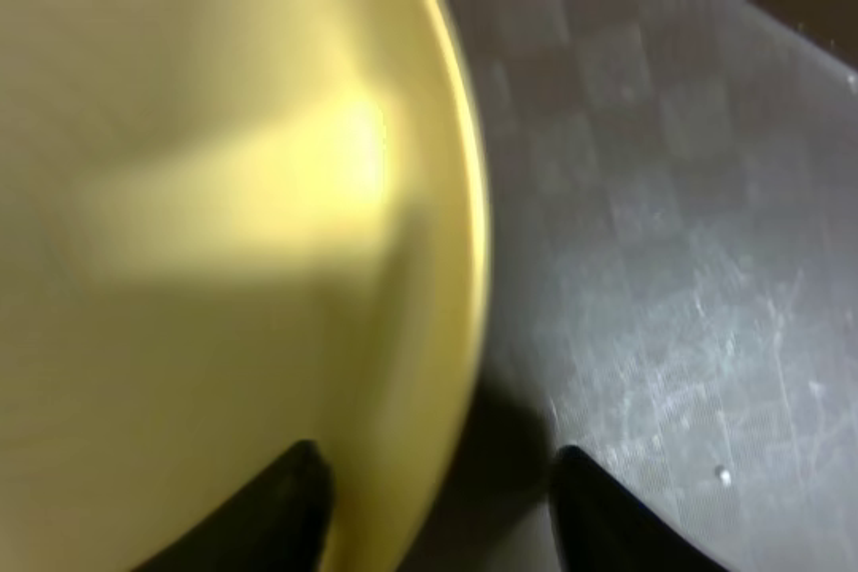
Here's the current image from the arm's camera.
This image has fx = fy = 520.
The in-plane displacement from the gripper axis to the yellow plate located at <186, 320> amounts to 1.8 in left and 1.0 in up.
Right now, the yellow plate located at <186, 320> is 2.1 in from the gripper tips.
